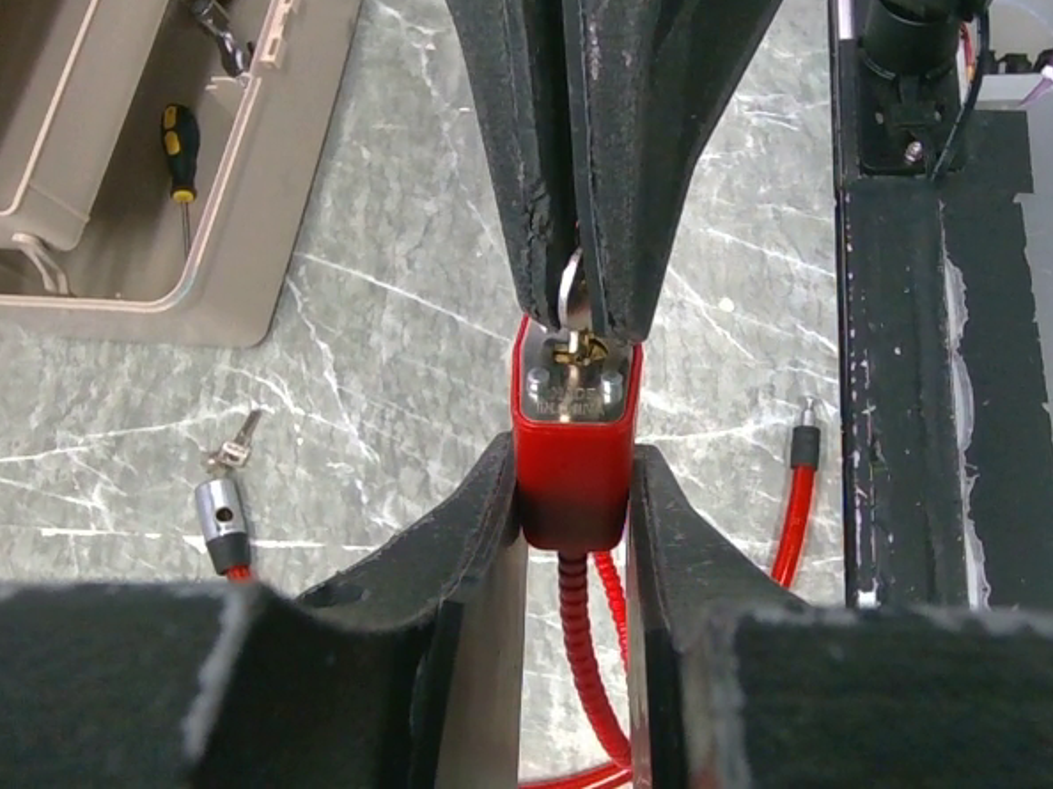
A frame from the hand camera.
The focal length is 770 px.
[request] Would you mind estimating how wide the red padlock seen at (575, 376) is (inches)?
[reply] I'd say 0.7 inches.
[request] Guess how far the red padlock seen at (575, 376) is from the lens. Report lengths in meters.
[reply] I'd say 0.110 meters.
